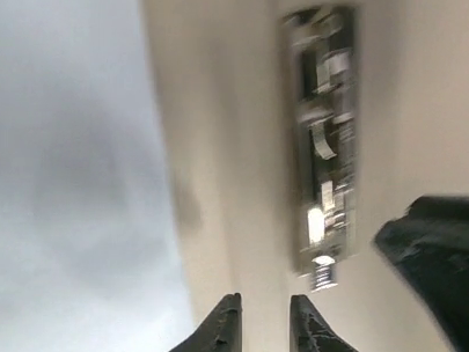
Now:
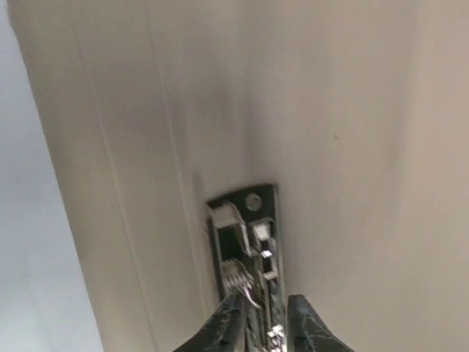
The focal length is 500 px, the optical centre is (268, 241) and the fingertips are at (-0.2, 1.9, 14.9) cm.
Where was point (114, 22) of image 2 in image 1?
out of view
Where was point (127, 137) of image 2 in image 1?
out of view
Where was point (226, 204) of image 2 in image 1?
[306, 24]
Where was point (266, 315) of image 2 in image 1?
[340, 164]
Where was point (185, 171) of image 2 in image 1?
out of view
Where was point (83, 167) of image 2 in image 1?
out of view
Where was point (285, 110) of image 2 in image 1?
out of view
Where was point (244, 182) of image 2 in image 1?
out of view
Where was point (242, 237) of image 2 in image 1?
[316, 66]
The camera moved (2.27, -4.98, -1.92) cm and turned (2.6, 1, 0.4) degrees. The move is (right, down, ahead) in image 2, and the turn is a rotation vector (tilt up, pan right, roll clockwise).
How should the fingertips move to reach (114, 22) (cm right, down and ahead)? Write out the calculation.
Match in image 1: out of view, so can't triangulate
Estimated depth ≈ 13.5 cm
Right of the camera = (x − centre x) × depth / focal length = (114 − 268) × 13.5 / 500 = -4.2 cm
Down from the camera = (y − centre y) × depth / focal length = (22 − 241) × 13.5 / 500 = -5.9 cm
Offset = (right, down, depth) − fingertips = (-4.2, -5.9, 13.5) − (-0.2, 1.9, 14.9) = (-4.0, -7.8, -1.4) cm
Between the fingers? no
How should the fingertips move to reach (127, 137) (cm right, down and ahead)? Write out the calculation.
Match in image 1: out of view, so can't triangulate
Estimated depth ≈ 14.8 cm
Right of the camera = (x − centre x) × depth / focal length = (127 − 268) × 14.8 / 500 = -4.2 cm
Down from the camera = (y − centre y) × depth / focal length = (137 − 241) × 14.8 / 500 = -3.1 cm
Offset = (right, down, depth) − fingertips = (-4.2, -3.1, 14.8) − (-0.2, 1.9, 14.9) = (-4.0, -5.0, -0.1) cm
Between the fingers? no
